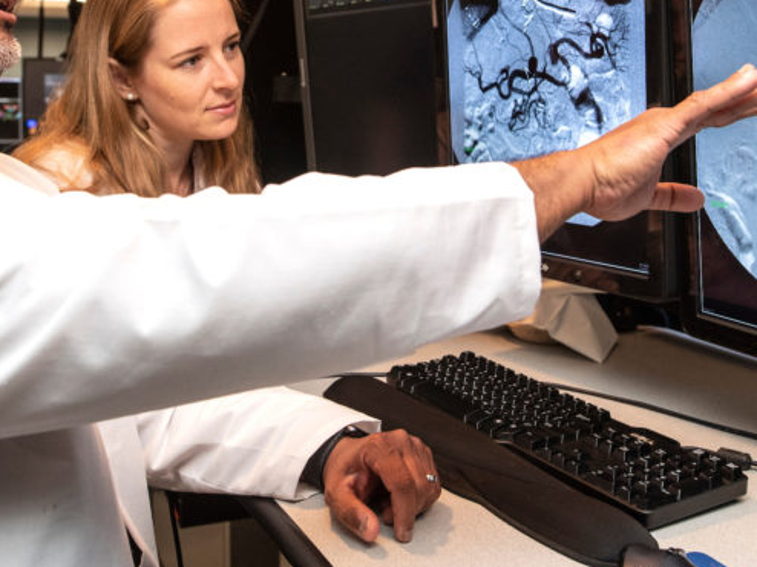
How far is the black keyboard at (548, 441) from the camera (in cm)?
84.9
